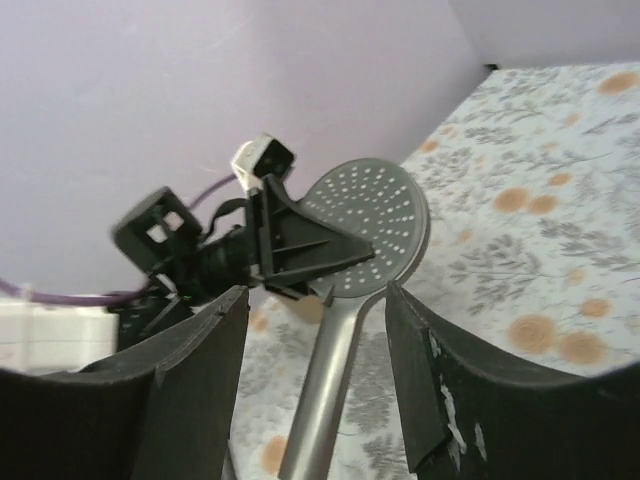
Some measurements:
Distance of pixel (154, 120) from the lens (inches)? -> It's roughly 22.4 in from the lens.
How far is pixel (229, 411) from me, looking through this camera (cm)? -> It's 11.7 cm away.
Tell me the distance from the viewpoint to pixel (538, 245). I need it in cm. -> It's roughly 40.3 cm from the lens.
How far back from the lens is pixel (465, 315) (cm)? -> Roughly 40.5 cm from the viewpoint.
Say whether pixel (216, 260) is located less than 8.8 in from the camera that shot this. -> nope
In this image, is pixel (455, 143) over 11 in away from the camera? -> yep
